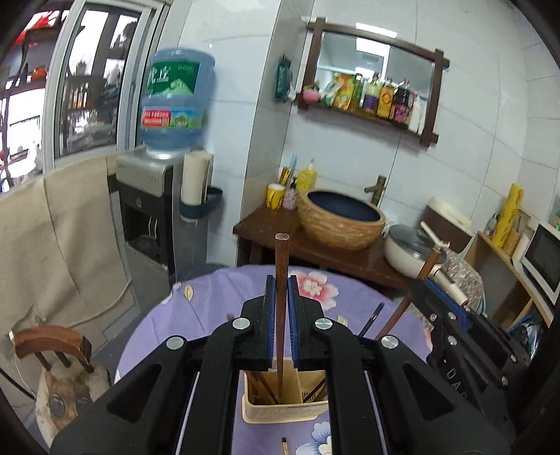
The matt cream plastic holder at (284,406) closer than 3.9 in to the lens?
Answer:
nope
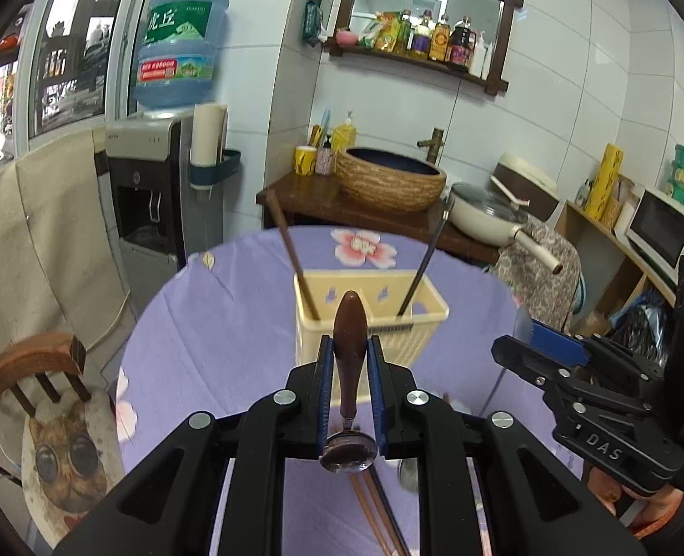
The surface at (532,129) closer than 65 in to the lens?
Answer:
yep
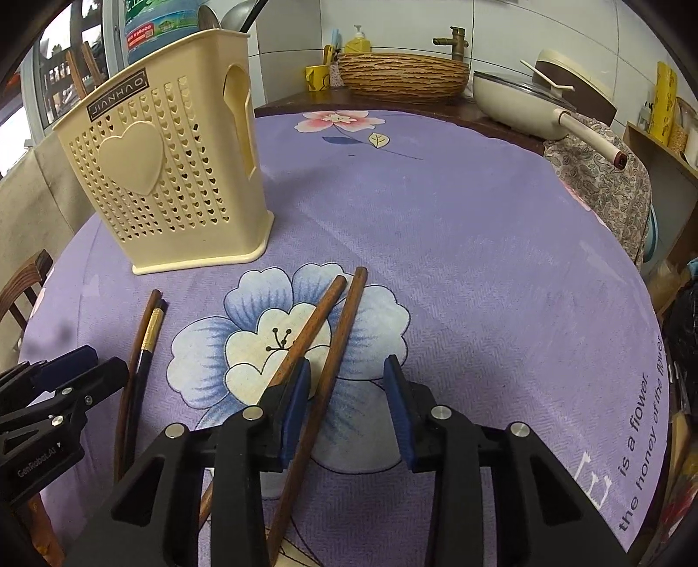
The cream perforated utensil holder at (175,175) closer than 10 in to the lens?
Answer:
yep
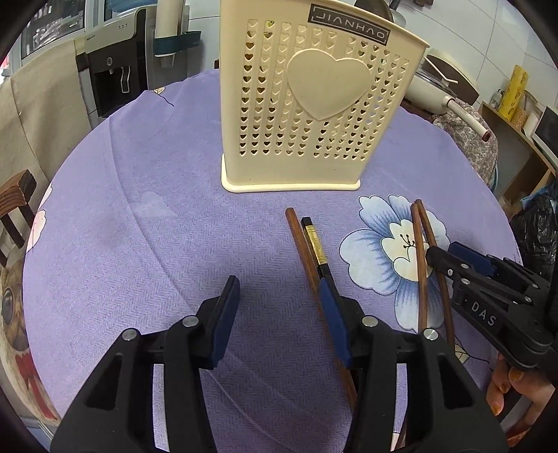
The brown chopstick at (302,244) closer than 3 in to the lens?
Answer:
nope
